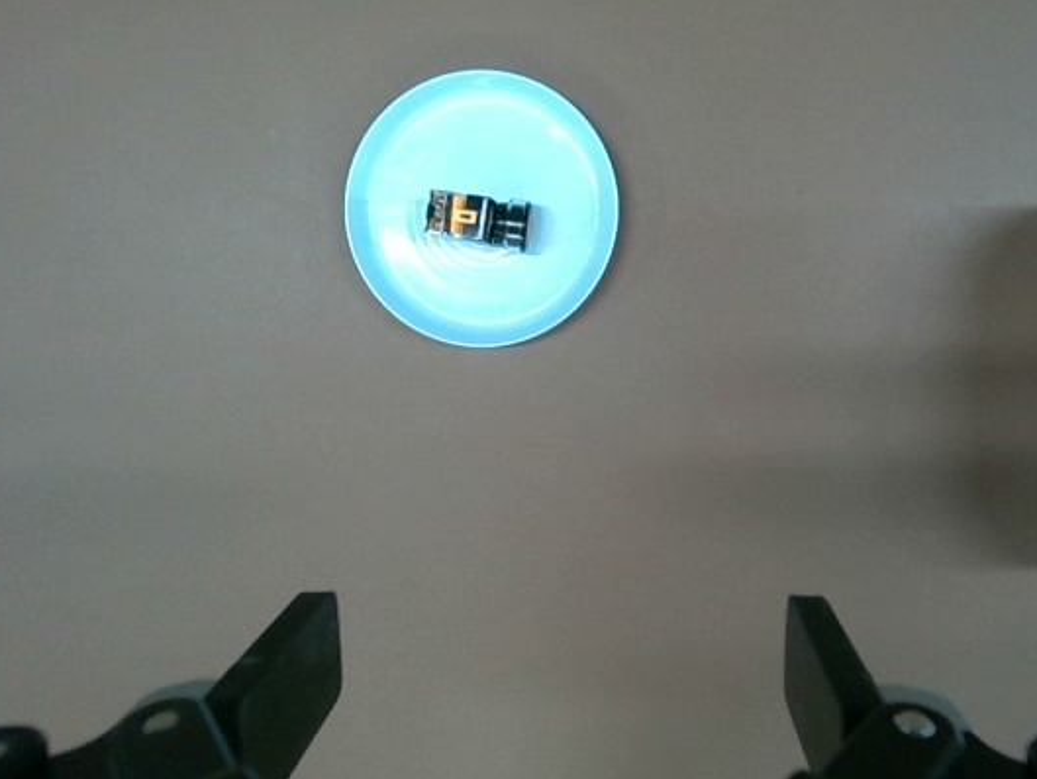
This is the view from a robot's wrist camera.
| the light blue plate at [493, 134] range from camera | 52.1 centimeters |
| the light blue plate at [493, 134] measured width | 18.5 centimeters |
